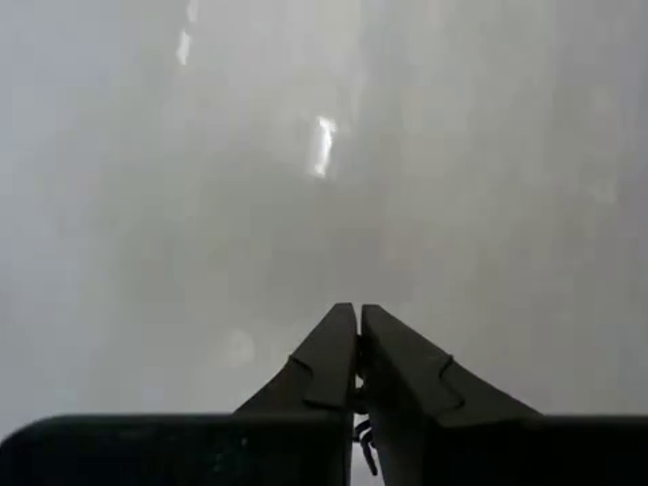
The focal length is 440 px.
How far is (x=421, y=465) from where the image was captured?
6.2 centimetres

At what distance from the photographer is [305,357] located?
0.076 meters

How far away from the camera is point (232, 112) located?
150mm

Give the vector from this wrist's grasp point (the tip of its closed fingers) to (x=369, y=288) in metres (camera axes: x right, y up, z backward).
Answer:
(0.008, 0.003, -0.055)

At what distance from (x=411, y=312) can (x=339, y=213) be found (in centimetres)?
4.7

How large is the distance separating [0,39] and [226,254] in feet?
0.322

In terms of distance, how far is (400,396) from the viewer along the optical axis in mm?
70

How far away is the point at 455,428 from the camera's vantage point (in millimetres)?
51

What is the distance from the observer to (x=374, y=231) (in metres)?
0.162

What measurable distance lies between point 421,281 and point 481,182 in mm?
44

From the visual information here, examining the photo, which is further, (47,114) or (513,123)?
(513,123)

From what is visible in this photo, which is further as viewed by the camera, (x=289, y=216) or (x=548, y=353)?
(x=548, y=353)

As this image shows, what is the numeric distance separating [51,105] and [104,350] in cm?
8.4

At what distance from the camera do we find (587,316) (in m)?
0.180

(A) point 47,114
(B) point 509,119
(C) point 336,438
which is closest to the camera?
(C) point 336,438

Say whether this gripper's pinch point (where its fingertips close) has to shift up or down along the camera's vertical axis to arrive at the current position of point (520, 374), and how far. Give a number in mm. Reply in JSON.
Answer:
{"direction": "down", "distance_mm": 34}

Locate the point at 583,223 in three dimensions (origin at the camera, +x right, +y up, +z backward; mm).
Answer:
(104, 8, -175)

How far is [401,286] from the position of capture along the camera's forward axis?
0.166 metres

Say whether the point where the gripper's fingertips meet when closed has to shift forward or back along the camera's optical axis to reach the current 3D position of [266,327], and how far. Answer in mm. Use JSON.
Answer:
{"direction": "forward", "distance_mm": 50}

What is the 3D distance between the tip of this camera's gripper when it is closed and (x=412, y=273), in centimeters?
6.3

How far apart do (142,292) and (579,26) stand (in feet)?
0.619

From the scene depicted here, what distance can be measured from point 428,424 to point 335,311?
46 millimetres

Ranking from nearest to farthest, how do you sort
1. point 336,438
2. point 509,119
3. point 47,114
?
point 336,438 → point 47,114 → point 509,119

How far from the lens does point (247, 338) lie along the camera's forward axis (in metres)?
0.159

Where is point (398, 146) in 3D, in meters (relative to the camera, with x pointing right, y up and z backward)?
(0.027, 0.035, -0.160)

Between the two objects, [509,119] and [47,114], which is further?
[509,119]

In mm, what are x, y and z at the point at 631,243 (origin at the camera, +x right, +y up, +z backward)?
(126, 0, -180)
